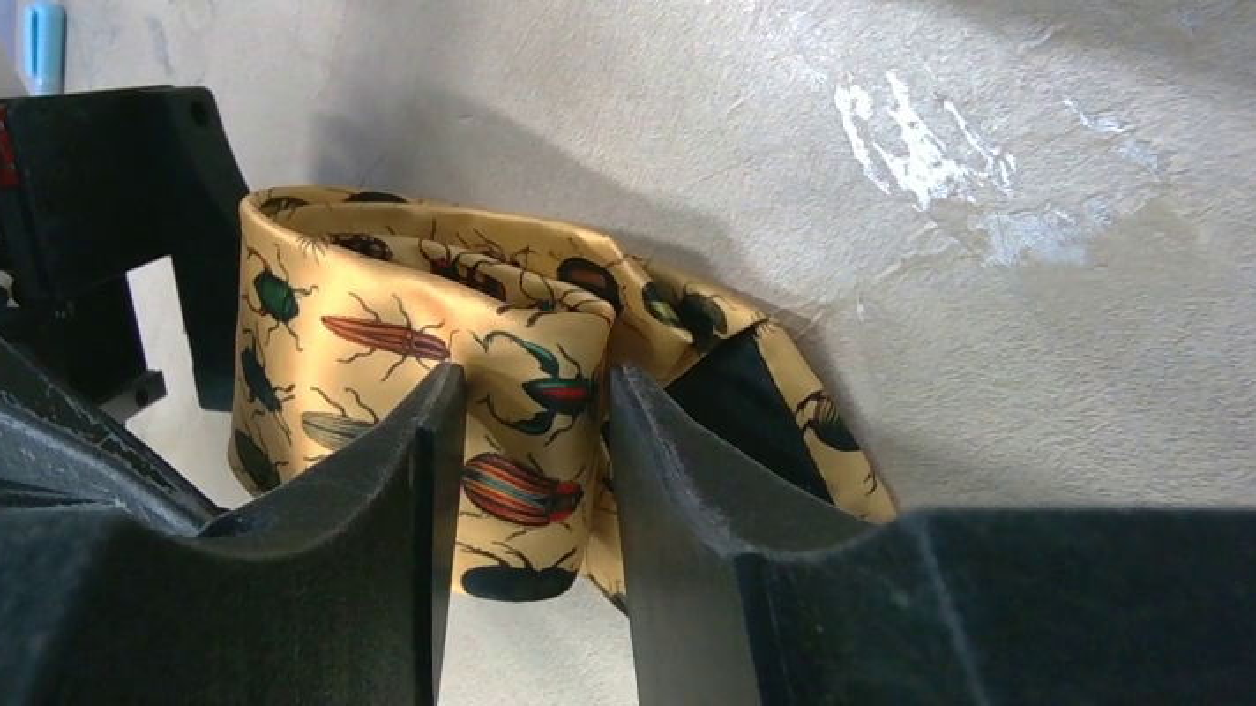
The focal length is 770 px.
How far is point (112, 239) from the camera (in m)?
0.207
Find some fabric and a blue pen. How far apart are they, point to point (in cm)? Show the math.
Fabric: pixel (396, 286), depth ~ 14.8 cm
Blue pen: pixel (43, 16), depth ~ 45.2 cm
Offset in the image plane ~ 31.6 cm
Depth offset = 45.2 - 14.8 = 30.4 cm
Total distance = sqrt(offset in the image plane**2 + depth offset**2) = sqrt(31.6**2 + 30.4**2) = 43.8 cm
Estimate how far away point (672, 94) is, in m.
0.155
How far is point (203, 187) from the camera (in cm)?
21.7
